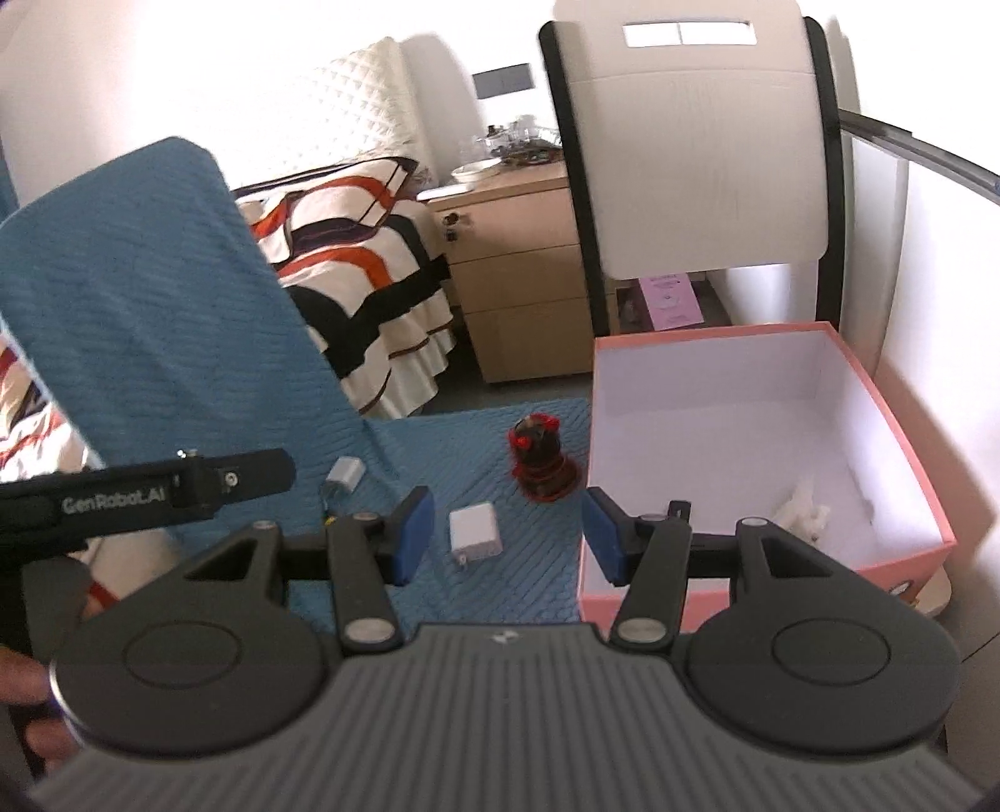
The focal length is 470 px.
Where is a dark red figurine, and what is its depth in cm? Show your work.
Pixel: (542, 460)
Edges: (523, 418), (557, 500)
Size in the image = √((557 - 523)² + (500 - 418)²) = 89 px
True size ≈ 10.2 cm
Distance = focal length × true size / size in the image = 470 × 10.2 / 89 = 53.9 cm
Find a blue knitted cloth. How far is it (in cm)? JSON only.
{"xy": [513, 581], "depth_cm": 44.2}
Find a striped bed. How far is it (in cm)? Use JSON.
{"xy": [369, 275], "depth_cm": 91.8}
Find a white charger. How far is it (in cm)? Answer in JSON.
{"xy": [475, 528], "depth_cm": 47.6}
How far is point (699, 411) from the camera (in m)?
0.57
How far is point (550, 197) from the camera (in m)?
1.00
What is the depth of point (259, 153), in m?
1.27
